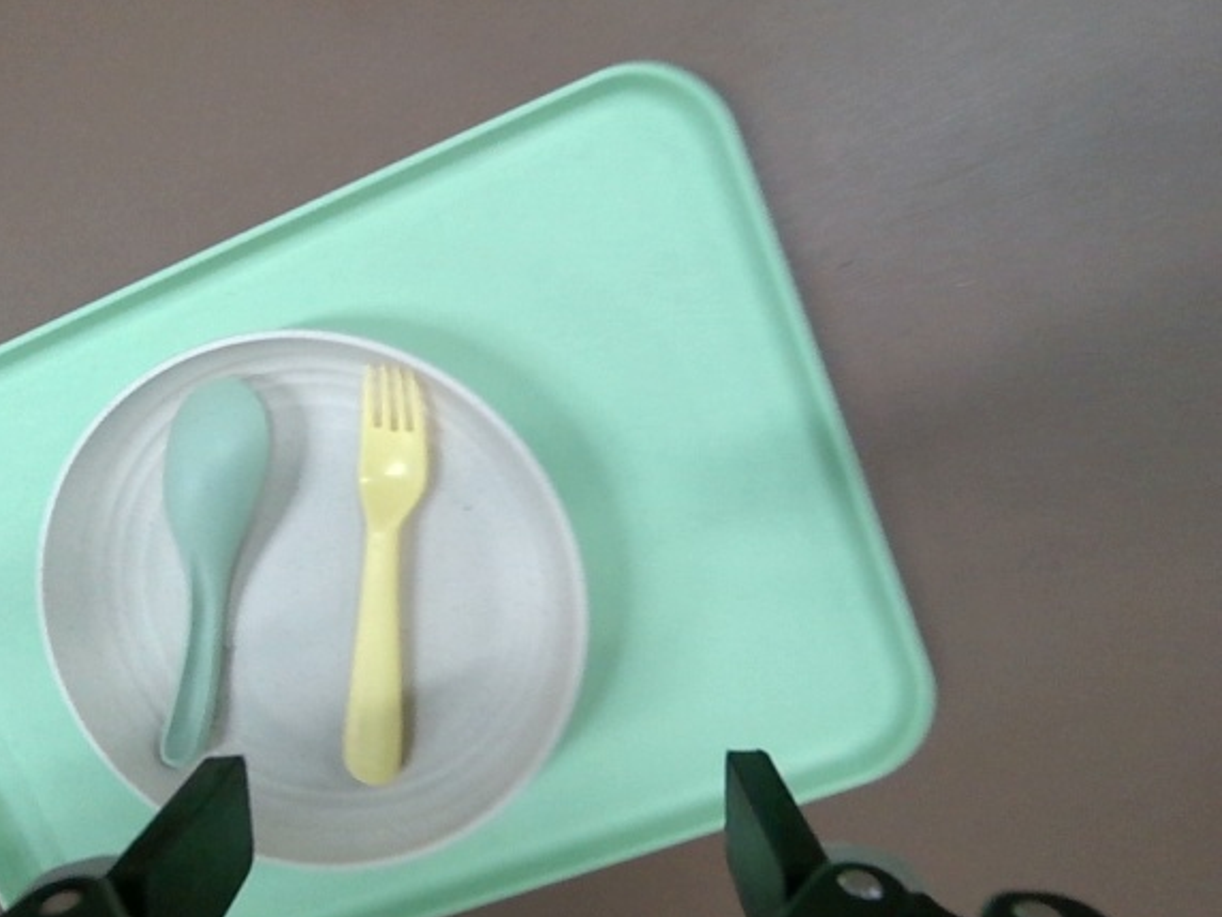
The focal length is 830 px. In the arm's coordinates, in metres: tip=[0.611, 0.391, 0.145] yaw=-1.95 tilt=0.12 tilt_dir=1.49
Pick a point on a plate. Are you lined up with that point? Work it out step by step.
Plate: at (473, 593)
Where the gripper would land: (551, 579)
Offset right in the image ~ -0.030 m
Offset up in the image ~ -0.009 m
Image right, in the arm's axes = (cos(yaw), sin(yaw)) = (cos(-1.95), sin(-1.95)) = (-0.370, -0.929)
Image up, in the arm's axes = (-sin(yaw), cos(yaw)) = (0.929, -0.370)
Move = offset right * image right + offset up * image up = -0.030 * (-0.370, -0.929) + (-0.009) * (0.929, -0.370) = (0.003, 0.031) m
Goal = tip + move = (0.611, 0.391) + (0.003, 0.031) = (0.614, 0.422) m
Length of the move = sqrt(0.003**2 + 0.031**2) = 0.031 m
Lined up (within 0.02 m)? 0.031 >= 0.02, so no
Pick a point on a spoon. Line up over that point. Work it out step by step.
Spoon: at (208, 550)
Where the gripper would land: (551, 579)
Offset right in the image ~ -0.120 m
Offset up in the image ~ 0.012 m
Image right, in the arm's axes = (cos(yaw), sin(yaw)) = (cos(-1.95), sin(-1.95)) = (-0.370, -0.929)
Image up, in the arm's axes = (-sin(yaw), cos(yaw)) = (0.929, -0.370)
Move = offset right * image right + offset up * image up = -0.120 * (-0.370, -0.929) + 0.012 * (0.929, -0.370) = (0.056, 0.107) m
Goal = tip + move = (0.611, 0.391) + (0.056, 0.107) = (0.667, 0.498) m
Length of the move = sqrt(0.056**2 + 0.107**2) = 0.121 m
Lined up before the move (within 0.02 m)? 0.121 >= 0.02, so no
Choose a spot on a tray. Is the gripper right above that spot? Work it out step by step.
Tray: at (710, 377)
Where the gripper would land: (551, 579)
Offset right in the image ~ 0.056 m
Offset up in the image ~ 0.071 m
Image right, in the arm's axes = (cos(yaw), sin(yaw)) = (cos(-1.95), sin(-1.95)) = (-0.370, -0.929)
Image up, in the arm's axes = (-sin(yaw), cos(yaw)) = (0.929, -0.370)
Move = offset right * image right + offset up * image up = 0.056 * (-0.370, -0.929) + 0.071 * (0.929, -0.370) = (0.045, -0.078) m
Goal = tip + move = (0.611, 0.391) + (0.045, -0.078) = (0.656, 0.313) m
Length of the move = sqrt(0.045**2 + (-0.078)**2) = 0.090 m
Lined up (within 0.02 m)? 0.090 >= 0.02, so no
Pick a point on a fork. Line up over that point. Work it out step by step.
Fork: at (383, 571)
Where the gripper would land: (551, 579)
Offset right in the image ~ -0.062 m
Offset up in the image ~ 0.001 m
Image right, in the arm's axes = (cos(yaw), sin(yaw)) = (cos(-1.95), sin(-1.95)) = (-0.370, -0.929)
Image up, in the arm's axes = (-sin(yaw), cos(yaw)) = (0.929, -0.370)
Move = offset right * image right + offset up * image up = -0.062 * (-0.370, -0.929) + 0.001 * (0.929, -0.370) = (0.024, 0.057) m
Goal = tip + move = (0.611, 0.391) + (0.024, 0.057) = (0.635, 0.448) m
Length of the move = sqrt(0.024**2 + 0.057**2) = 0.062 m
Lined up before the move (within 0.02 m)? 0.062 >= 0.02, so no
